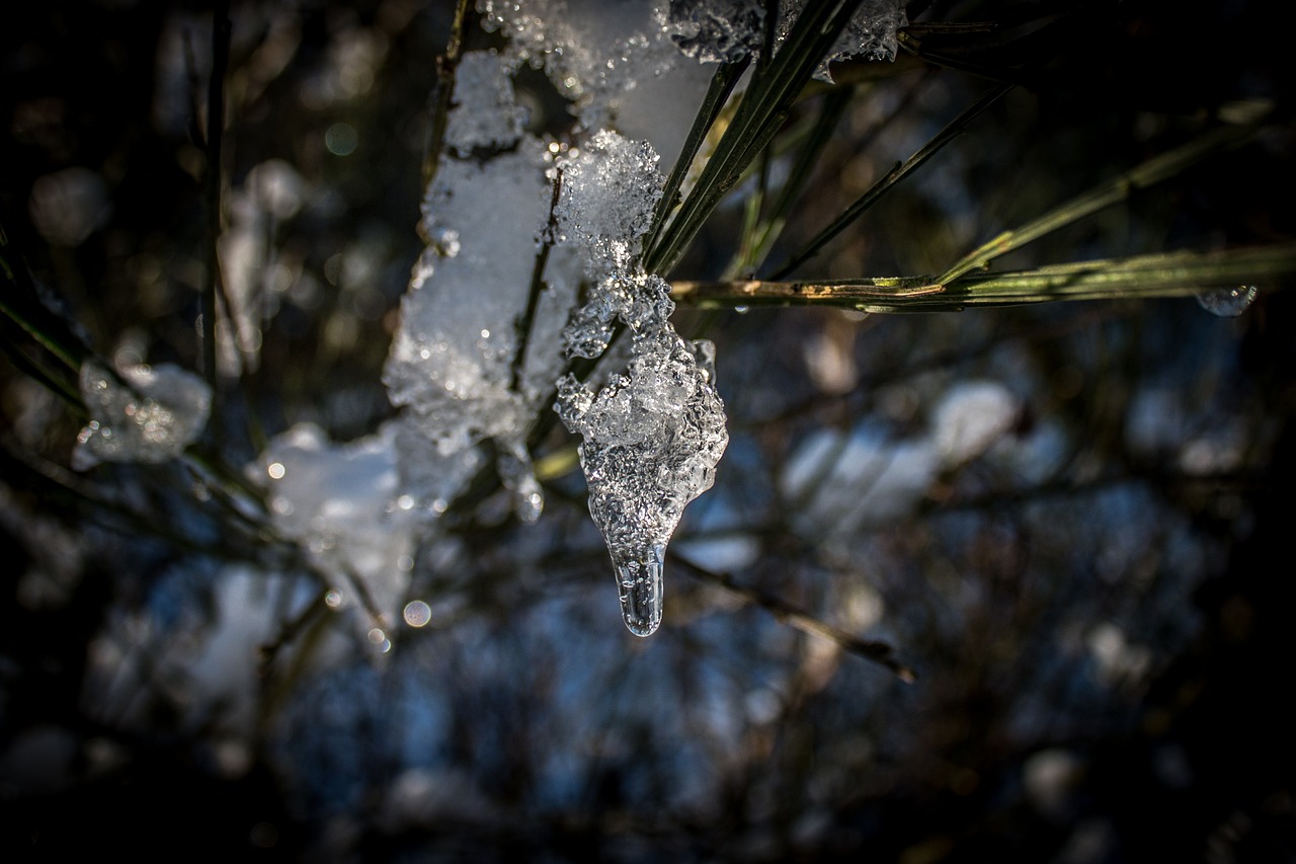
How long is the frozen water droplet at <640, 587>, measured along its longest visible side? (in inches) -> about 0.5 inches
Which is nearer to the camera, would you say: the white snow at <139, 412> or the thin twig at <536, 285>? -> the thin twig
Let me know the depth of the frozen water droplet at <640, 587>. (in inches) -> about 4.7 inches
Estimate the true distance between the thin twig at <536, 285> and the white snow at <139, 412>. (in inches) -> about 3.0 inches
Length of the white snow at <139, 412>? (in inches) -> about 1.0 inches
